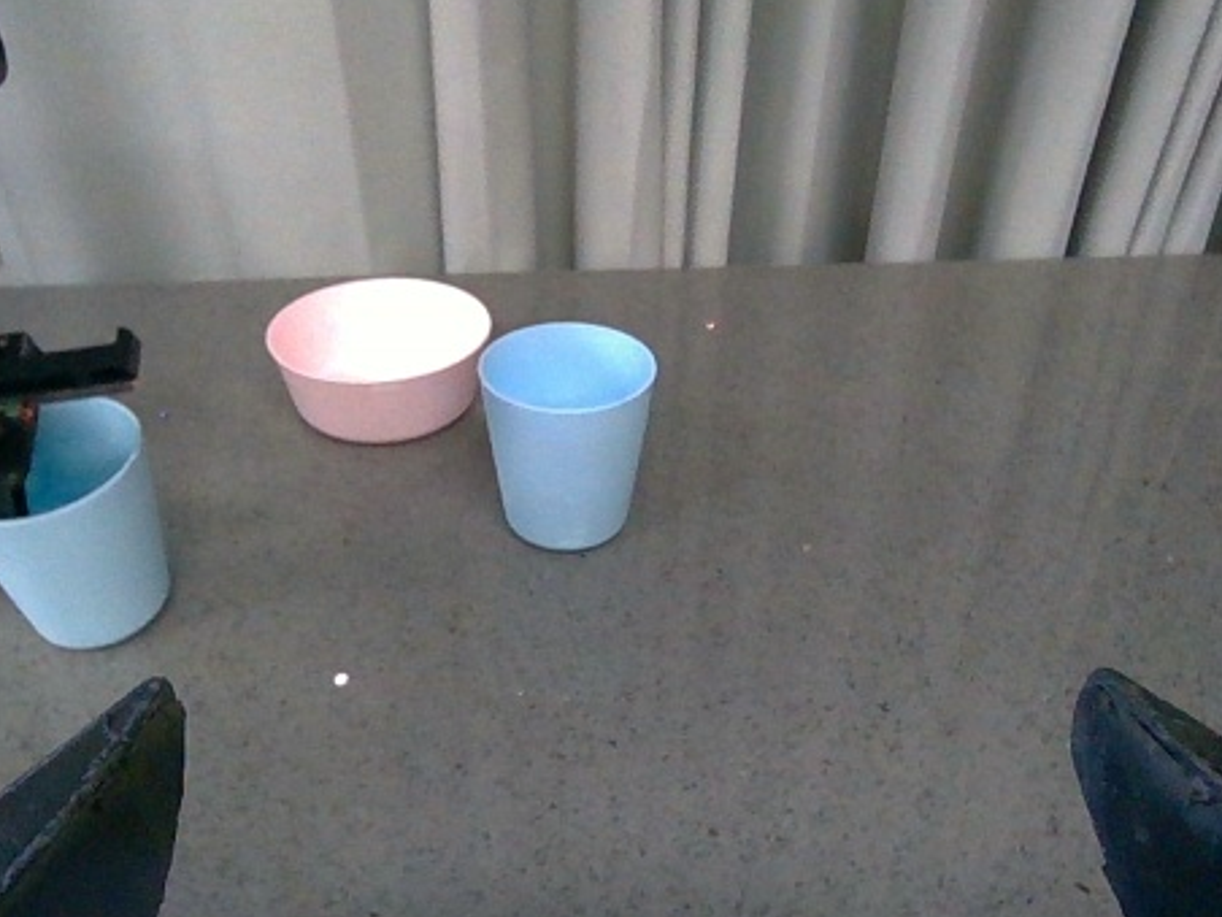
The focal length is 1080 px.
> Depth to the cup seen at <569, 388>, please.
504 mm.
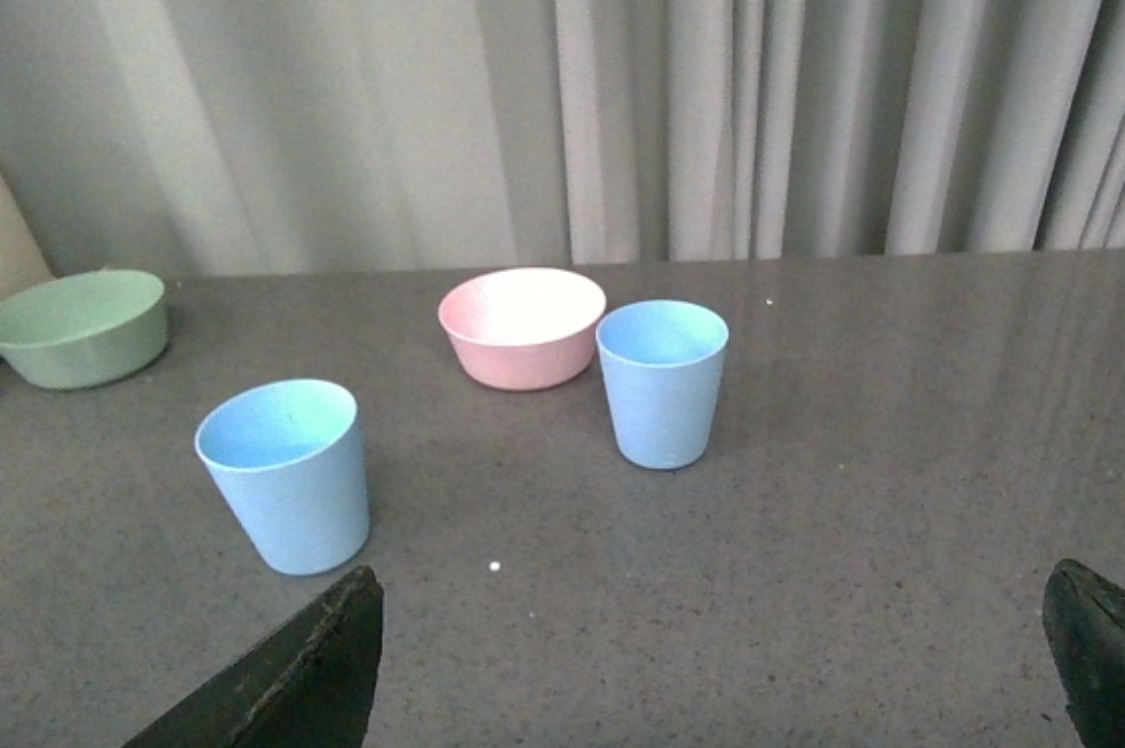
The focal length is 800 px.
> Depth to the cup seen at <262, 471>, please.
369 mm.
